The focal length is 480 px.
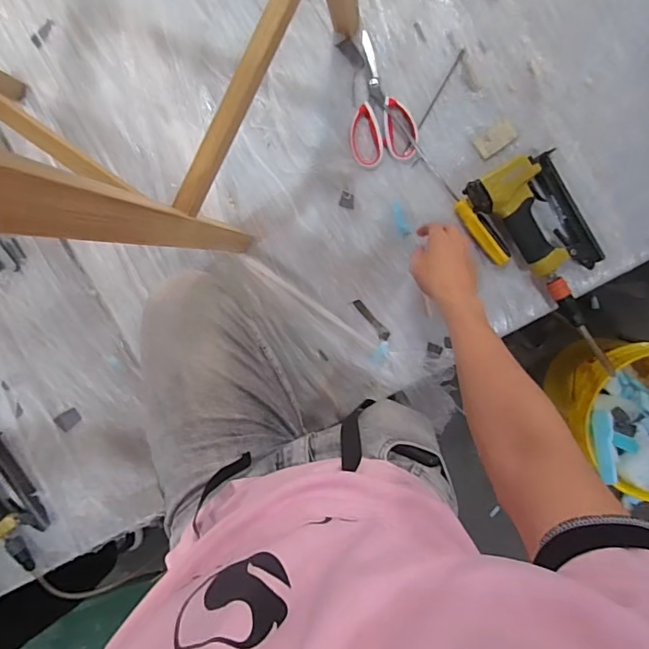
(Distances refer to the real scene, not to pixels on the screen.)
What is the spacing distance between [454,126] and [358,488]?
54.5cm

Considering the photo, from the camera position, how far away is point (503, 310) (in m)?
0.73

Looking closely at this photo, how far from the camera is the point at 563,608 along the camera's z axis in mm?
197

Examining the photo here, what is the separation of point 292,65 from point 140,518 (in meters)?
0.77

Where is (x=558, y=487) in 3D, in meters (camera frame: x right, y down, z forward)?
(0.177, 0.122, 0.357)

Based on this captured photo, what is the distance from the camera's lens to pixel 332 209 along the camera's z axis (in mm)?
743

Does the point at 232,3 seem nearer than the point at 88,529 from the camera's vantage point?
Yes

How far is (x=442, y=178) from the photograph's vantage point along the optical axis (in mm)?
718

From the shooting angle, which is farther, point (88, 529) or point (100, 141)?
point (88, 529)

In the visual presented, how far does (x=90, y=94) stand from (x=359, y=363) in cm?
58.7

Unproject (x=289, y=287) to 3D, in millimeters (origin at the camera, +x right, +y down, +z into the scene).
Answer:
(-51, -57, 751)

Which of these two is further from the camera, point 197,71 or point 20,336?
point 20,336

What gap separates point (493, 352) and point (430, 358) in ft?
0.93

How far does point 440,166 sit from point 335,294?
251 millimetres

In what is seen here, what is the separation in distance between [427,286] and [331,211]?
0.743 ft

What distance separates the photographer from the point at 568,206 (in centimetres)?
68.3

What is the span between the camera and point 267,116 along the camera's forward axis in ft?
2.40

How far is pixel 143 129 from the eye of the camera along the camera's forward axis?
0.75m

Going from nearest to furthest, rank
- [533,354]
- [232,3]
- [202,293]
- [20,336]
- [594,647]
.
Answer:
1. [594,647]
2. [202,293]
3. [232,3]
4. [20,336]
5. [533,354]

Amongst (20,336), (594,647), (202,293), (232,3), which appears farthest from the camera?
(20,336)

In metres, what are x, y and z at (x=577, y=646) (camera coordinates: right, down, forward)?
(0.097, 0.123, 0.182)

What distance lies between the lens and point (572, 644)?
18.3 centimetres

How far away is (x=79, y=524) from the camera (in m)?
0.85
